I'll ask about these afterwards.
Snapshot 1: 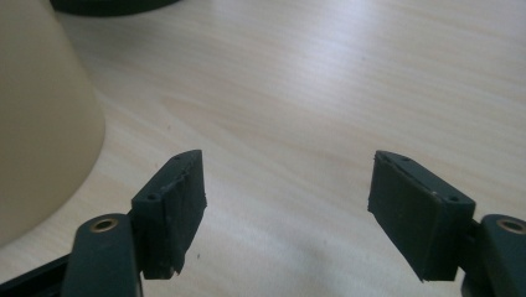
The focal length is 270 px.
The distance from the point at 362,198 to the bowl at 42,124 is 16.8 cm.
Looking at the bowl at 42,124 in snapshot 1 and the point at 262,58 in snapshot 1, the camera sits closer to the bowl at 42,124 in snapshot 1.
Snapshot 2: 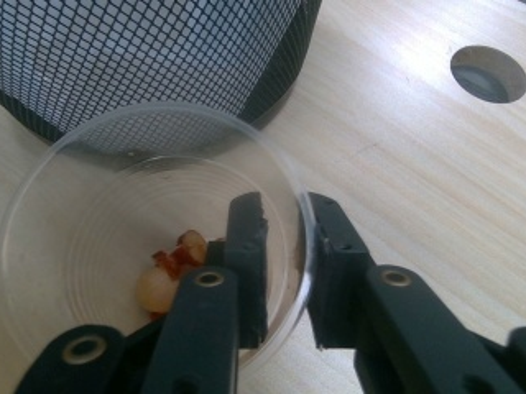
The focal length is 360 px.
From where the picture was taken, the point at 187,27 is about 11.8 cm away.
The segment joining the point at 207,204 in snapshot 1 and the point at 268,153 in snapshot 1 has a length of 4.9 cm.
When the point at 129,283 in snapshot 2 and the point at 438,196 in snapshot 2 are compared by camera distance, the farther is the point at 438,196 in snapshot 2.
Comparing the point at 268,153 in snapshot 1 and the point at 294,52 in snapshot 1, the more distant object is the point at 294,52 in snapshot 1.
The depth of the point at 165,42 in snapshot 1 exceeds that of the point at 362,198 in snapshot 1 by 6.7 cm.
